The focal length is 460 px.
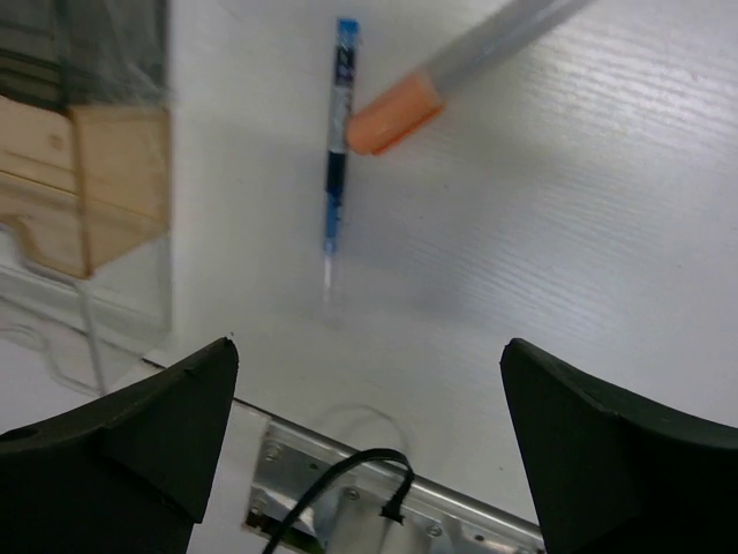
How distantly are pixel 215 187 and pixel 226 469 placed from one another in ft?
0.707

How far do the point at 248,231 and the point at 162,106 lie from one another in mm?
77

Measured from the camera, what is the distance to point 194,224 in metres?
0.267

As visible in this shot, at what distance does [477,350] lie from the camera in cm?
25.4

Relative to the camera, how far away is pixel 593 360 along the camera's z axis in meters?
0.239

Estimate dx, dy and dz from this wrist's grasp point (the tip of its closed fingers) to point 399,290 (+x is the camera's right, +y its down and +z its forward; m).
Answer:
(0.015, -0.017, 0.102)

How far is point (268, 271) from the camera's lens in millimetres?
268

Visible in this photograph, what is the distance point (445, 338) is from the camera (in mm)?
256

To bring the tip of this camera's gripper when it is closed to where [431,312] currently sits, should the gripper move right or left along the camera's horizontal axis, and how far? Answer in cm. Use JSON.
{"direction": "right", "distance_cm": 3.3}

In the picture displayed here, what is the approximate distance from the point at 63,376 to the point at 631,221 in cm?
39.7

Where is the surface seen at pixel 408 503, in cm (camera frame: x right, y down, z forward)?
(2.1, 14.5, 29.6)

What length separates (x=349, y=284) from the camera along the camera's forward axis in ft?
0.844

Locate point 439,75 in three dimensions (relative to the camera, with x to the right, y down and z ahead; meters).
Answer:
(0.028, -0.092, 0.200)

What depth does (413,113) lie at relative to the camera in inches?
7.65

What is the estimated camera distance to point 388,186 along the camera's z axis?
0.228 m

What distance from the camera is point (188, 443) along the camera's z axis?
0.109 meters

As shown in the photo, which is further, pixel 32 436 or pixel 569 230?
pixel 569 230

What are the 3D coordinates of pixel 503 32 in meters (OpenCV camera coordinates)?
(0.053, -0.105, 0.188)

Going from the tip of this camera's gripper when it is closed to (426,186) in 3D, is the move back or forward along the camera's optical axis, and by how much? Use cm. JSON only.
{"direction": "forward", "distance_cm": 7.5}

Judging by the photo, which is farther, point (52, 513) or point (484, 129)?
point (484, 129)

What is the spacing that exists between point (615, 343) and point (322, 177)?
174mm

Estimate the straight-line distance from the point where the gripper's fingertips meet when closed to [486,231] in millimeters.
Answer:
106

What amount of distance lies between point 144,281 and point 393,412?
17.5cm

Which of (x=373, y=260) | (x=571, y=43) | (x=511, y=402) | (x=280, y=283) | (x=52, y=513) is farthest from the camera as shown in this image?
(x=280, y=283)

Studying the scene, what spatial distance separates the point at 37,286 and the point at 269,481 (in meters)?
0.216

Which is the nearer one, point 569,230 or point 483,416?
point 569,230

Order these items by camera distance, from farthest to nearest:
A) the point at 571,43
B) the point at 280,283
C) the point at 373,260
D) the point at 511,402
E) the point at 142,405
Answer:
the point at 280,283 → the point at 373,260 → the point at 571,43 → the point at 511,402 → the point at 142,405
